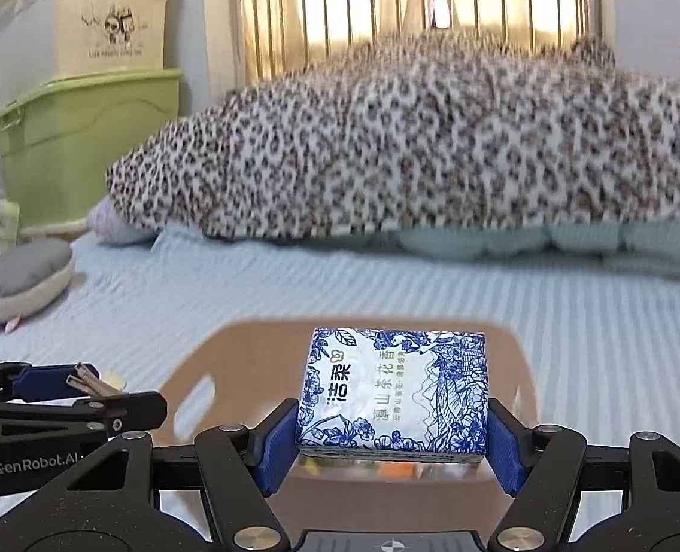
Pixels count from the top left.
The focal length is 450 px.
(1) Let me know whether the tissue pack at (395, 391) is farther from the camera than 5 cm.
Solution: Yep.
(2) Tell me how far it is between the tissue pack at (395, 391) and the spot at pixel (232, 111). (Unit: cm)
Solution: 97.2 cm.
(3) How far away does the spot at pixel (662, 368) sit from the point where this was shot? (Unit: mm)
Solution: 435 mm.
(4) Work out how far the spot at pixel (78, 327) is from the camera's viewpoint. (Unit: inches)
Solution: 26.7 in.
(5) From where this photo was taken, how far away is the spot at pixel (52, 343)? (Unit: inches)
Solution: 25.1 in.
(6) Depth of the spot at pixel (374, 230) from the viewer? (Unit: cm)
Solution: 82.8 cm.
